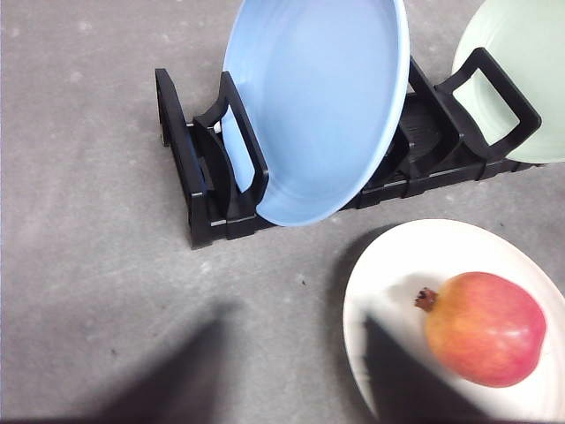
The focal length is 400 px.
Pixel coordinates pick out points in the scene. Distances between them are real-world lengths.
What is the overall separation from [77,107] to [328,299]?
28.9cm

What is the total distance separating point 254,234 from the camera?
0.35 meters

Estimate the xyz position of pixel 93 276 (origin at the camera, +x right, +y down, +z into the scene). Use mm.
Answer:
(-149, 49, 300)

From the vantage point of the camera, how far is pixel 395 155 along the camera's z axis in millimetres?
349

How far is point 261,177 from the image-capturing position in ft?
0.95

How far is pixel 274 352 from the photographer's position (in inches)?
11.78

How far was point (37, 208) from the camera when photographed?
318 millimetres

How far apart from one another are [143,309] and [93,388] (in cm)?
5.8

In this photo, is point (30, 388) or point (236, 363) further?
point (30, 388)

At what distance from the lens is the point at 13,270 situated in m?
0.29

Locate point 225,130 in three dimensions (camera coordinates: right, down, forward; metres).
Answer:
(-0.061, -0.073, 0.359)

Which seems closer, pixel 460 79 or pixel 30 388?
pixel 30 388

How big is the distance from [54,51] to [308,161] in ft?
0.96

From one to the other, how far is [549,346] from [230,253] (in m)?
0.28

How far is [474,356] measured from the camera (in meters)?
0.26

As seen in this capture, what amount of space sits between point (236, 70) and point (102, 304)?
21.9cm

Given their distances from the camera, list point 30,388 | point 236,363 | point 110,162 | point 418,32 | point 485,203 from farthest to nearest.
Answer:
point 418,32, point 485,203, point 110,162, point 30,388, point 236,363

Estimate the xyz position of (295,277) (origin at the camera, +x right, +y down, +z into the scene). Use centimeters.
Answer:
(0.1, 5.5, 33.4)

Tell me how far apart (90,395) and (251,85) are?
0.881 feet

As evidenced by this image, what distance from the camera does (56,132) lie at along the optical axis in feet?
1.17

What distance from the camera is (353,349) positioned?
0.10m

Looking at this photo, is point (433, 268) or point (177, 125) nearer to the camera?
point (177, 125)

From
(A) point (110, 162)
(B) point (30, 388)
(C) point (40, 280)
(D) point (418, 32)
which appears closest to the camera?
(B) point (30, 388)
